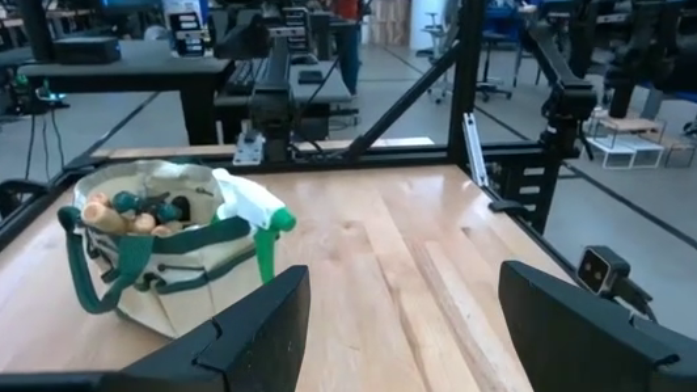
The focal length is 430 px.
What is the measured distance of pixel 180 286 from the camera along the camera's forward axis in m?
0.34

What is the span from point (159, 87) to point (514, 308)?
3.644ft

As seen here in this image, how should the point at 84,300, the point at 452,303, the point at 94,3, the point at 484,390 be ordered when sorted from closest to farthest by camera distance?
1. the point at 84,300
2. the point at 484,390
3. the point at 452,303
4. the point at 94,3

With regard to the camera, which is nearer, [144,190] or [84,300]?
[84,300]

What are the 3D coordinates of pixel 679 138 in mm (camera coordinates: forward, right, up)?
(3427, 2766, 482)

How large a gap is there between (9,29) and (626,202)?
5.21 metres

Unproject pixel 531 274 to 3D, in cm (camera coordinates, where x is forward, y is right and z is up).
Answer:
(9.3, 4.1, -1.8)

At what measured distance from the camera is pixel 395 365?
38.7 cm

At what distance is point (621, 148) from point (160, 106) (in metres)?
4.25

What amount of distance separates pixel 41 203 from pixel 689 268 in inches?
99.52

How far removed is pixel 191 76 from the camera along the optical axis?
3.422ft

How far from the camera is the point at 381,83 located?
499.5 cm

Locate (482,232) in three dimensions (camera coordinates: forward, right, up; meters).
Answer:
(0.605, 0.194, -0.053)

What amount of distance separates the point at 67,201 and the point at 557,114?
2.974 ft

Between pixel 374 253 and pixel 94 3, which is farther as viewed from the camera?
pixel 94 3

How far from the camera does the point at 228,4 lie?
0.57m

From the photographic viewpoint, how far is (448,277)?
0.51m

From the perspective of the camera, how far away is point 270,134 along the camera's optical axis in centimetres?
80.6

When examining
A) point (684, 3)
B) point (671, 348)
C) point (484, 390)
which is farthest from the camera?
point (684, 3)

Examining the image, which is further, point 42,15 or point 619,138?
point 619,138

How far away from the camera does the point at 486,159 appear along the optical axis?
86.0 centimetres

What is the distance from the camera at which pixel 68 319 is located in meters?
0.44

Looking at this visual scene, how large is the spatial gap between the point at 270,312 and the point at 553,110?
91.0 cm
